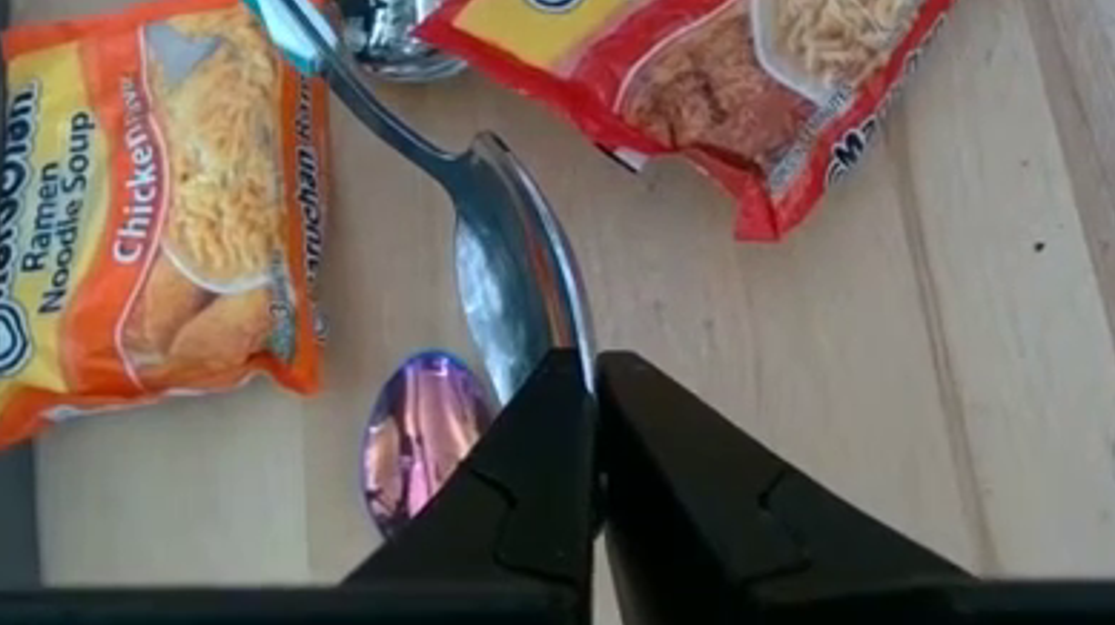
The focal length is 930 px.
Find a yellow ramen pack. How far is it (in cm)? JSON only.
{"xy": [161, 184], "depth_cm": 27.9}
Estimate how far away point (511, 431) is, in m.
0.08
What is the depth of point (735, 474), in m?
0.07
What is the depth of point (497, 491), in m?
0.07
